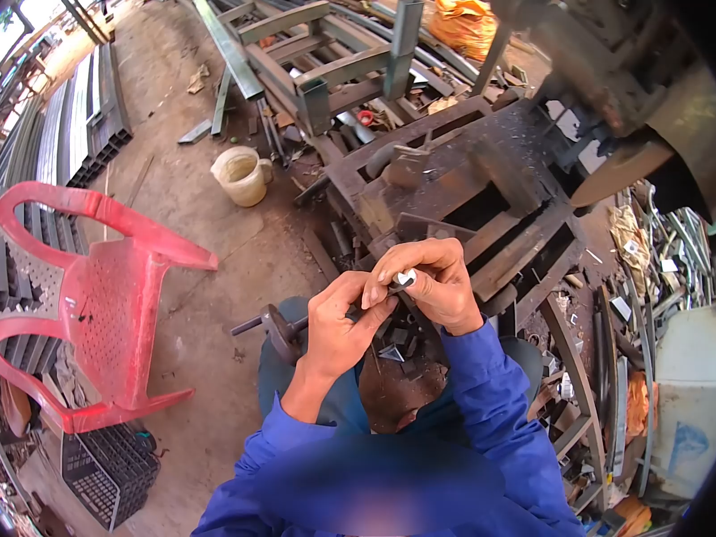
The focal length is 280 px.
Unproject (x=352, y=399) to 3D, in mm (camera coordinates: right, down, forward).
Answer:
(-7, 229, 441)

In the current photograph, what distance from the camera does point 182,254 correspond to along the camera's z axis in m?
0.59

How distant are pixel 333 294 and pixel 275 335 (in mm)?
111

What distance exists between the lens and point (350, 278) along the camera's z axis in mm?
292

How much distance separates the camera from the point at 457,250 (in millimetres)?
245

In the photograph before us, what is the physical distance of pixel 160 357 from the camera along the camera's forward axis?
734 millimetres

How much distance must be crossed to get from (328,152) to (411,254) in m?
0.53

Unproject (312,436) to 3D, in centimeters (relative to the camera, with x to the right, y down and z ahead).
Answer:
(-5.9, 23.1, 32.3)

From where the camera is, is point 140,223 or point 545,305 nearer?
point 140,223

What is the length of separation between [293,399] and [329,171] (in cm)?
52.5

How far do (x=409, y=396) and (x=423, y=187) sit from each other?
0.60 m

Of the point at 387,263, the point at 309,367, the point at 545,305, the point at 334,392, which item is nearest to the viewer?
the point at 387,263

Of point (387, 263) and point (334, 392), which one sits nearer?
point (387, 263)

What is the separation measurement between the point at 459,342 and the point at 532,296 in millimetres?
453

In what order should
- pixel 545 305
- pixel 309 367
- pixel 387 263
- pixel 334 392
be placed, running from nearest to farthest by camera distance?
pixel 387 263
pixel 309 367
pixel 334 392
pixel 545 305

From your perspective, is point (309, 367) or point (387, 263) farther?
point (309, 367)

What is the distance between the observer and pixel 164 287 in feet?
2.48

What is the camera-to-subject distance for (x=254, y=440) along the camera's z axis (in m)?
0.32

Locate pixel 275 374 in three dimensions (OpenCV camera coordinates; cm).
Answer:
(-13.2, 17.1, 40.8)

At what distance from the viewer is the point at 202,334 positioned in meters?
0.75

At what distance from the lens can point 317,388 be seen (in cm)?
29.7

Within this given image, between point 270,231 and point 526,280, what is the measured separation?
809 millimetres

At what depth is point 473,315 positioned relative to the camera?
10.61 inches
